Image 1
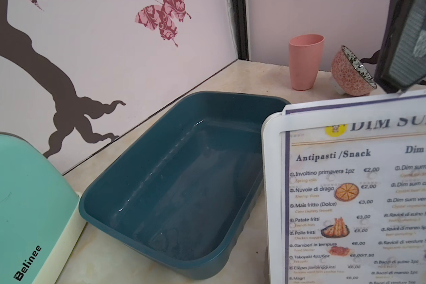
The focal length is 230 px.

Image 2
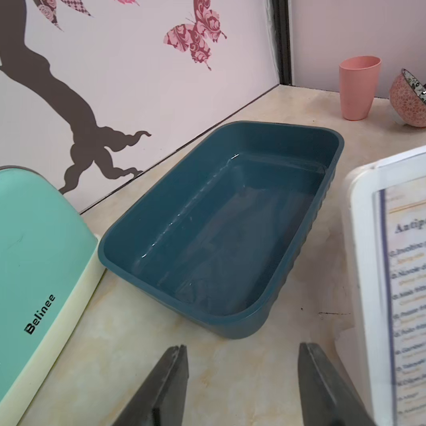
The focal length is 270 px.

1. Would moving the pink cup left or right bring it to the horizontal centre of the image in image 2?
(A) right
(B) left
(B) left
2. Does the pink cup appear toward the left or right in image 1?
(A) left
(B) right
(B) right
